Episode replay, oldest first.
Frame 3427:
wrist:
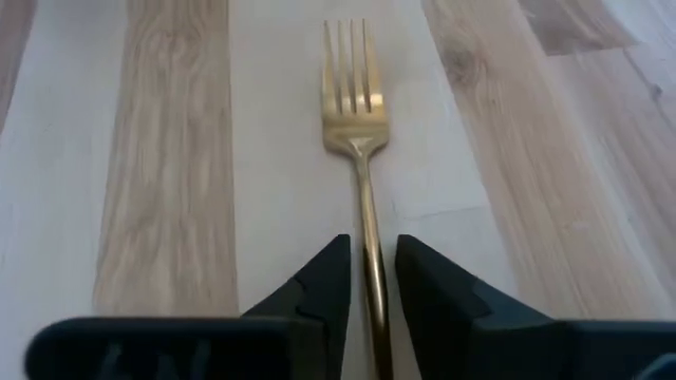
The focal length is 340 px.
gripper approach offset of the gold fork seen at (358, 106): 0.9 in
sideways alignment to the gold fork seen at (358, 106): 0.2 in left
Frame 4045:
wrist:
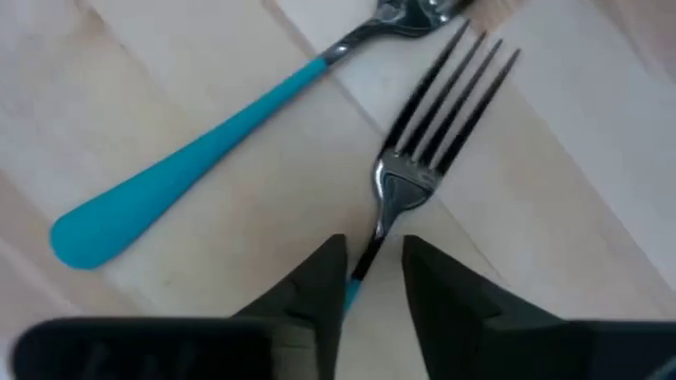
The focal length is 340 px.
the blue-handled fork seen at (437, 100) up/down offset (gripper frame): 1.7 in up
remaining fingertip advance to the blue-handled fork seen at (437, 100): 0.5 in
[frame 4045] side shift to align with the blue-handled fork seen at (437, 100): 0.7 in right
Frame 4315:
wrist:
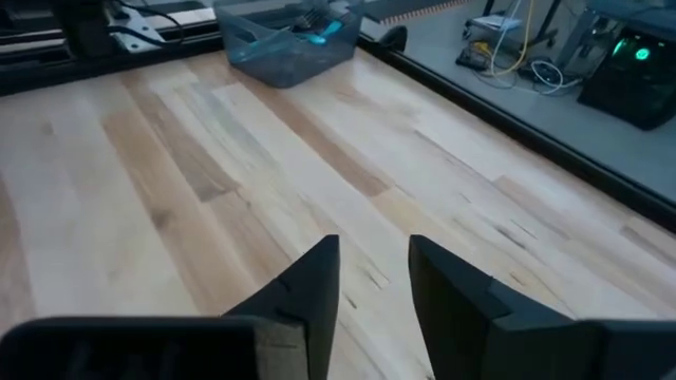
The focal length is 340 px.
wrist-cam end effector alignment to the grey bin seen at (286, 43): 3.3 in left, 3.1 in up
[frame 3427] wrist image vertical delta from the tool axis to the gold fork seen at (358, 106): 1.6 in up
